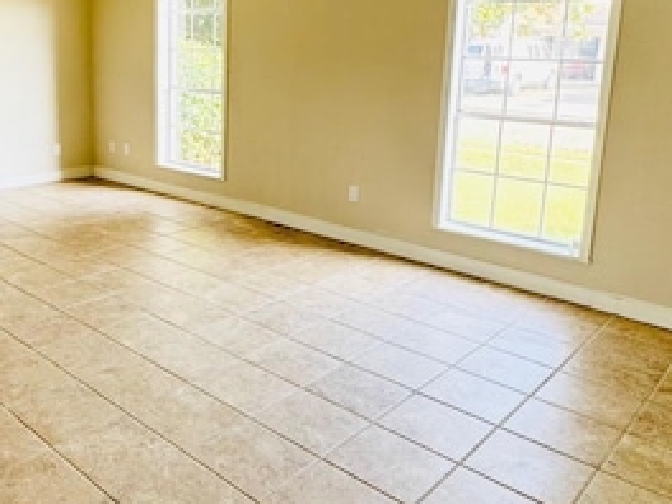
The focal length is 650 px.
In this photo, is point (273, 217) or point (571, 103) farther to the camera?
point (273, 217)

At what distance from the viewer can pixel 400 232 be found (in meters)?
4.85

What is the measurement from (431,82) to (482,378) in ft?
6.66

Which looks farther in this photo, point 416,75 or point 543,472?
point 416,75

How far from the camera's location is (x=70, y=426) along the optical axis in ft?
8.14

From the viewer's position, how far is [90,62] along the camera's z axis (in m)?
6.39

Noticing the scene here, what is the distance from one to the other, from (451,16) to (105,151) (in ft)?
13.1

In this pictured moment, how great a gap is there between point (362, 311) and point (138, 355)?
1.33 m

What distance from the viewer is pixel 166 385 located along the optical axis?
2.86m

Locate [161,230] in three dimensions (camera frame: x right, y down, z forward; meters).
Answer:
(-1.41, -0.18, 5.05)

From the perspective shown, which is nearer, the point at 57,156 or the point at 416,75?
the point at 416,75

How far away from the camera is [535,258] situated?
439cm

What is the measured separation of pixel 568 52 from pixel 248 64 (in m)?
2.41

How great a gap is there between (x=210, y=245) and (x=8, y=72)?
2897 mm

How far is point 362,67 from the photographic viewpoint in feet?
15.4

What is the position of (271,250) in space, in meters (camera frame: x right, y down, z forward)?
(-0.51, -0.03, 4.79)

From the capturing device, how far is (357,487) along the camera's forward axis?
2.43 metres

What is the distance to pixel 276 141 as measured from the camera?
5.31 meters

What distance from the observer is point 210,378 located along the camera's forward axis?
2969 mm

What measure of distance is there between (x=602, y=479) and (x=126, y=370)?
1.85 meters

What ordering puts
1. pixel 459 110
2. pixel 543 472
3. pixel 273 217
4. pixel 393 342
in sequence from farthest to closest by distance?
pixel 273 217, pixel 459 110, pixel 393 342, pixel 543 472

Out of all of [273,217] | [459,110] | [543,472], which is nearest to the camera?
[543,472]

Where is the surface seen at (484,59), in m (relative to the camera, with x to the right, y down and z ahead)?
(0.88, -1.23, 4.31)
